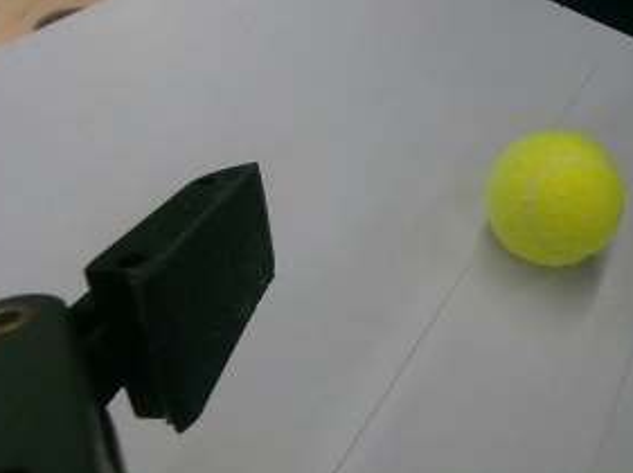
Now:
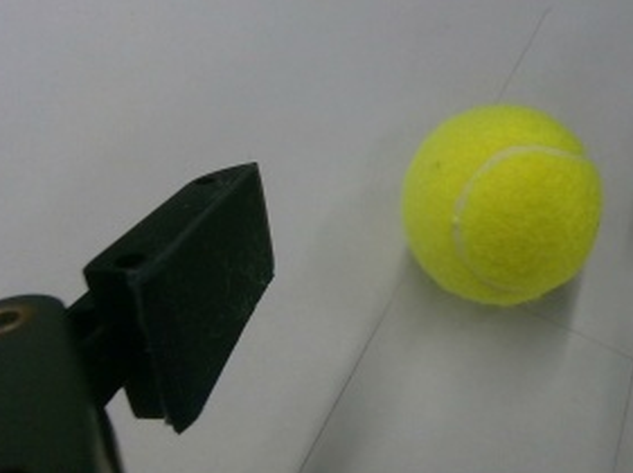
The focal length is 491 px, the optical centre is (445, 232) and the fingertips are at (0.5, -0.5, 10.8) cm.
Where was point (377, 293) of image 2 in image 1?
[462, 253]
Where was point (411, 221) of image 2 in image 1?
[494, 201]
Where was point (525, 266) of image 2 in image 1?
[570, 233]
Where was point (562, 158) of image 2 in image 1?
[598, 165]
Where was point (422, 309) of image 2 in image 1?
[494, 264]
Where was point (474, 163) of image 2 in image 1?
[541, 163]
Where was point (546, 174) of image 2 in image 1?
[587, 174]
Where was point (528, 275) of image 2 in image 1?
[571, 240]
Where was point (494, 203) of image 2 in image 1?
[552, 189]
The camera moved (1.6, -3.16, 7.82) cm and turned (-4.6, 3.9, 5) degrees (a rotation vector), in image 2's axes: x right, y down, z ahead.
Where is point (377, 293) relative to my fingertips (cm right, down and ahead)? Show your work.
Same point in image 1: (462, 253)
Lens distortion: small
With the camera's turn undone = (462, 253) rotated by (4.6, -3.9, -5) degrees = (429, 213)
Disparity in y = 213 − 293 = -80 px
Pixels from centre = 213 − 232 = -19 px
Depth = (focal length × move down − pixels from centre × move ahead) ÷ disparity = (491 × (-3.16) − (-19) × 7.82) ÷ (-80) = (-1551.56 − (-148.58)) ÷ (-80) = -1402.98 ÷ (-80) = 17.5 cm
Right of the camera = (x − centre x) × depth ÷ focal length = (377 − 445) × 17.5 ÷ 491 = -2.4 cm
Down from the camera = (y − centre y) × depth ÷ focal length = (293 − 232) × 17.5 ÷ 491 = 2.2 cm
Offset = (right, down, depth) − fingertips = (-2.4, 2.2, 17.5) − (0.5, -0.5, 10.8) = (-2.9, 2.7, 6.7) cm
Between the fingers? no
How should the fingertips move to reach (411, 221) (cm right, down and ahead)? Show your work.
Same point in image 1: (494, 201)
Lens distortion: small
With the camera's turn undone = (494, 201) rotated by (4.6, -3.9, -5) degrees = (456, 159)
Disparity in y = 159 − 221 = -62 px
Pixels from centre = 159 − 232 = -73 px
Depth = (focal length × move down − pixels from centre × move ahead) ÷ disparity = (491 × (-3.16) − (-73) × 7.82) ÷ (-62) = (-1551.56 − (-570.86)) ÷ (-62) = -980.7 ÷ (-62) = 15.8 cm
Right of the camera = (x − centre x) × depth ÷ focal length = (411 − 445) × 15.8 ÷ 491 = -1.1 cm
Down from the camera = (y − centre y) × depth ÷ focal length = (221 − 232) × 15.8 ÷ 491 = -0.4 cm
Offset = (right, down, depth) − fingertips = (-1.1, -0.4, 15.8) − (0.5, -0.5, 10.8) = (-1.6, 0.1, 5.0) cm
Between the fingers? no
